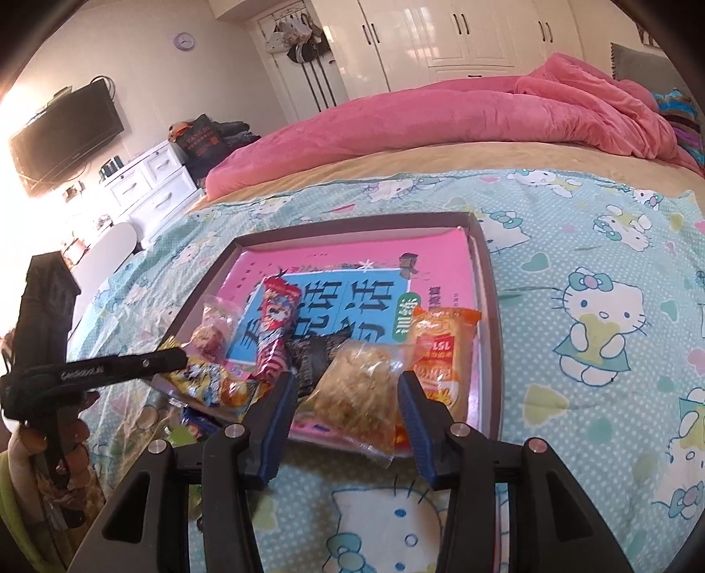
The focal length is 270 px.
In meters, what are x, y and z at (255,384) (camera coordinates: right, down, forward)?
(-0.069, 0.056, 0.186)

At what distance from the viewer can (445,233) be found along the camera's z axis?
0.26 metres

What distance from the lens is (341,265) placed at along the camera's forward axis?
28.1 cm

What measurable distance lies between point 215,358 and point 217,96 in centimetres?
269.4

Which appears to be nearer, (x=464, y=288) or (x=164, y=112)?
(x=464, y=288)

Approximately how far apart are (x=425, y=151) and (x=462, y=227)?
12.25 inches

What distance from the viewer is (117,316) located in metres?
0.37

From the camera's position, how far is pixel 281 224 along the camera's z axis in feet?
1.29

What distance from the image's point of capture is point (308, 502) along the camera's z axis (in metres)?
0.14

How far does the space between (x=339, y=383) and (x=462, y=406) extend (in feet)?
0.23

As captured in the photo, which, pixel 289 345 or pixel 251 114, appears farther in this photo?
pixel 251 114

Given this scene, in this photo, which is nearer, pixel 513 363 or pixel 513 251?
pixel 513 363

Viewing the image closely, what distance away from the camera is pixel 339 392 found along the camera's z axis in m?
0.14

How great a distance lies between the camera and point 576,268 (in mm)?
183

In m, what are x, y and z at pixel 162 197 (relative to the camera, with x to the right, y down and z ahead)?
(-1.067, -0.634, 1.174)

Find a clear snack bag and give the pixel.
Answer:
[355,388]

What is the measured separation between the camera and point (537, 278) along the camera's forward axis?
0.20m

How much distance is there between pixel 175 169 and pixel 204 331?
63.04 inches
